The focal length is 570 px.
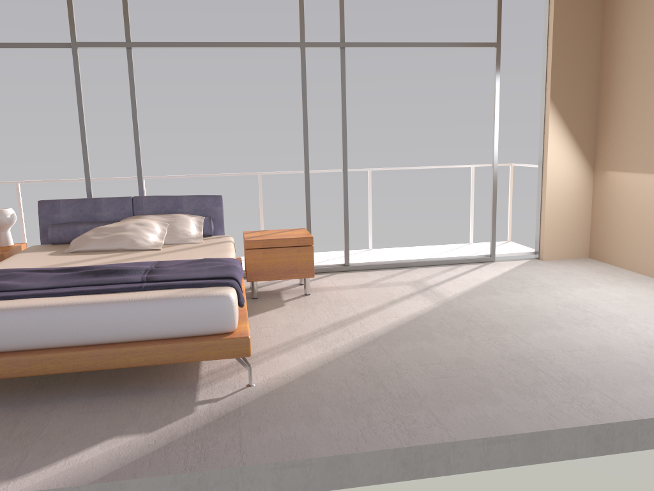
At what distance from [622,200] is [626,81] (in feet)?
4.02

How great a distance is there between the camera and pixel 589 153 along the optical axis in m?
6.41

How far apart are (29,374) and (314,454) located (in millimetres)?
1695

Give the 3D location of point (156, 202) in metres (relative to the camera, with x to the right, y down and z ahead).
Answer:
(-1.62, -0.41, 5.39)

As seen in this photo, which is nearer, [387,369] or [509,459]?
[509,459]

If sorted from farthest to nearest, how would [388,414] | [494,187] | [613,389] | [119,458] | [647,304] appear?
[494,187] > [647,304] > [613,389] > [388,414] > [119,458]

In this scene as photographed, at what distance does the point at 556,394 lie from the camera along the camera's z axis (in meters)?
3.16

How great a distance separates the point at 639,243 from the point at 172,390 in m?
4.87

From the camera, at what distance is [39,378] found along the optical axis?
3567 millimetres

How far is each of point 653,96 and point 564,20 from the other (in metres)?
1.30

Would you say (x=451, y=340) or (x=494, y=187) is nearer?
(x=451, y=340)

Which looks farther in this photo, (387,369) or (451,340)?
(451,340)

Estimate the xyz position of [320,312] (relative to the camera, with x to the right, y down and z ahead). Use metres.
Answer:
(-0.06, 0.57, 4.80)

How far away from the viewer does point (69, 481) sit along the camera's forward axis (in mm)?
2454

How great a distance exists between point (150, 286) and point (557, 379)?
2492 millimetres

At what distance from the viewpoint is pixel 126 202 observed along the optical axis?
5.35 meters

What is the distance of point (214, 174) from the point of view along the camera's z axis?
6601mm

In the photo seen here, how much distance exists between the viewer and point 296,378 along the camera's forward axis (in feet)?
11.4

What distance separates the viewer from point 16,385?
137 inches

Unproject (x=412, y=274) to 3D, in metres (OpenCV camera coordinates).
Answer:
(0.91, 0.31, 6.05)

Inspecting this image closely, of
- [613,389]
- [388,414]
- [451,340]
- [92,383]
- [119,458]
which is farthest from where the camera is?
[451,340]

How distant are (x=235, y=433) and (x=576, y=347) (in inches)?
94.0

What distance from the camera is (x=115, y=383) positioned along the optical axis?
11.4ft
